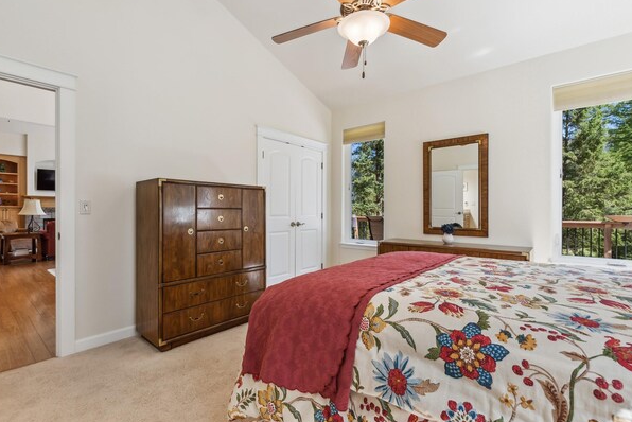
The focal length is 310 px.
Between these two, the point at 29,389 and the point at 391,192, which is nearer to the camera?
the point at 29,389

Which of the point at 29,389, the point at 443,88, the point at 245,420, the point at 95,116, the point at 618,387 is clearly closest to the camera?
the point at 618,387

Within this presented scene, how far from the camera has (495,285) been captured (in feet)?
4.44

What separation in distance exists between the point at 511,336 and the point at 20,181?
421 inches

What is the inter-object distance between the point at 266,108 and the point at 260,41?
0.77 meters

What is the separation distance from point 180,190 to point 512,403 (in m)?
2.38

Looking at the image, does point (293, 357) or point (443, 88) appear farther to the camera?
point (443, 88)

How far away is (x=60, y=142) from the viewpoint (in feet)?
7.51

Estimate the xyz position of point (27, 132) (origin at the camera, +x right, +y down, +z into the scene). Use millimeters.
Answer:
(-6918, -1886, 7340)

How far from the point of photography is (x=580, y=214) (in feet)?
10.1

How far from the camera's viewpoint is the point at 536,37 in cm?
292

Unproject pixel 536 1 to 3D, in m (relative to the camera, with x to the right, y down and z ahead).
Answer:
(1.77, -1.69, 2.60)

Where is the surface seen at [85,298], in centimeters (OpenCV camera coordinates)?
(-182, 69, 243)

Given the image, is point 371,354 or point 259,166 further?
point 259,166

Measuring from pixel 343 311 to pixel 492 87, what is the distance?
3301 millimetres

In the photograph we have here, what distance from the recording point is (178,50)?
299 cm

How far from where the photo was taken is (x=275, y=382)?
1.18m

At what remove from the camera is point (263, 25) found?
137 inches

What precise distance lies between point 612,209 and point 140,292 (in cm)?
425

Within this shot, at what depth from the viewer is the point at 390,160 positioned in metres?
4.12

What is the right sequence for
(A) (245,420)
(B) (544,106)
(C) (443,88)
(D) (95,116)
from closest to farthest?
(A) (245,420)
(D) (95,116)
(B) (544,106)
(C) (443,88)

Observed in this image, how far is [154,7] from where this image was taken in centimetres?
282

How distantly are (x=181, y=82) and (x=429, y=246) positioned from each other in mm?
2986
